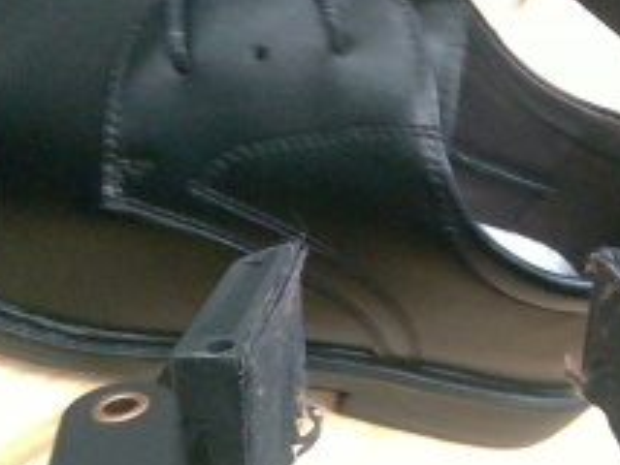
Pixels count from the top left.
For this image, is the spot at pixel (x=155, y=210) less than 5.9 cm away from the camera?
No.
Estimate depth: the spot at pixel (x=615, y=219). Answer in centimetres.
Approx. 19.0 cm.
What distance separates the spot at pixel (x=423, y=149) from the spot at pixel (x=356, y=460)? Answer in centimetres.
Approx. 10.2 cm.
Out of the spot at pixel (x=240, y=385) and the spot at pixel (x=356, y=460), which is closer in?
The spot at pixel (x=240, y=385).
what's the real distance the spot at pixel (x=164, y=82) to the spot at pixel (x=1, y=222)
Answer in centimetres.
Approx. 5.1 cm.
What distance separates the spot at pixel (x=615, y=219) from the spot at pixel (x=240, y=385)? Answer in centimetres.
Approx. 15.8 cm.
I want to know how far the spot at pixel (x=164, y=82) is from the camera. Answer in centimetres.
Approx. 14.3 cm.
